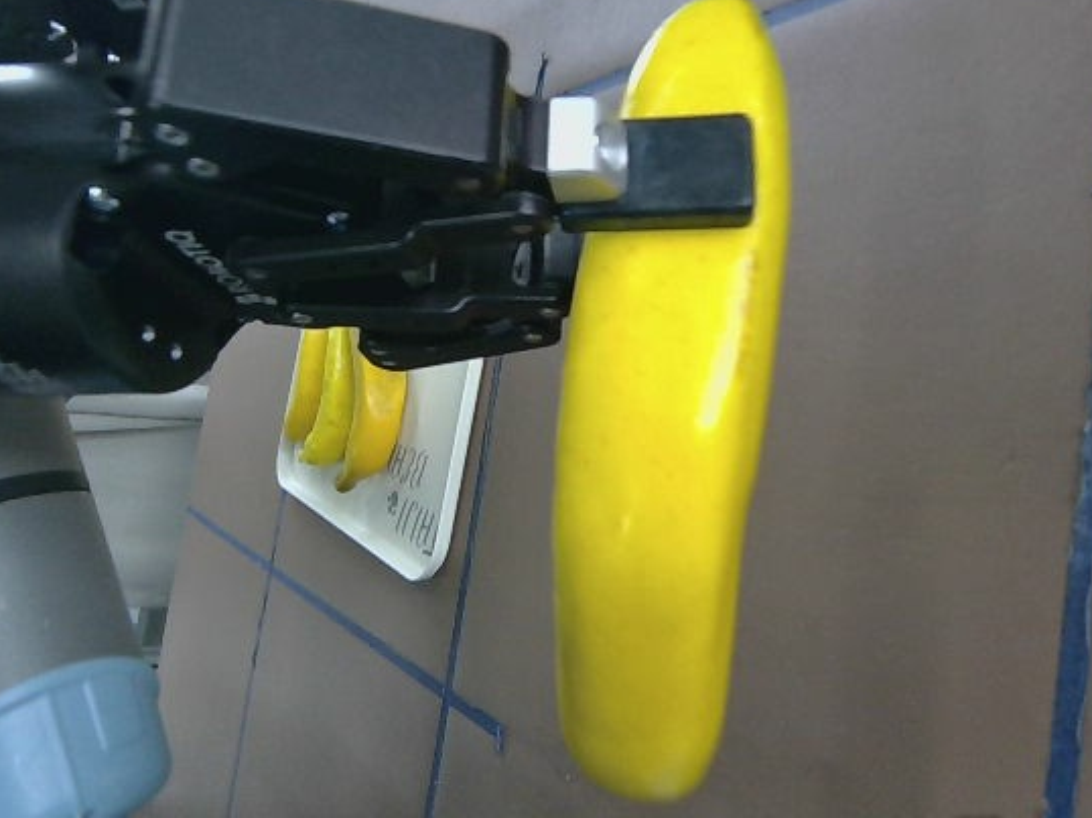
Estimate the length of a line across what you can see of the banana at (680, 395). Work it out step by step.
Actual span ~ 4.3 cm
Endpoints: (565, 381), (766, 407)
Span in the image = sqrt((766 - 565)**2 + (407 - 381)**2) = 203 px
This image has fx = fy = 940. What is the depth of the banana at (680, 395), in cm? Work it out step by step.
Depth = focal length * actual span / span in the image = 940 * 4.3 / 203 = 19.9 cm
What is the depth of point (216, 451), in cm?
119.5
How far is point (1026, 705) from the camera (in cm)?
30.5
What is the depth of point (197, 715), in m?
1.06
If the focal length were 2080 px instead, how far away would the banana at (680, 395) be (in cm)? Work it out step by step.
Depth = focal length * actual span / span in the image = 2080 * 4.3 / 203 = 44.1 cm
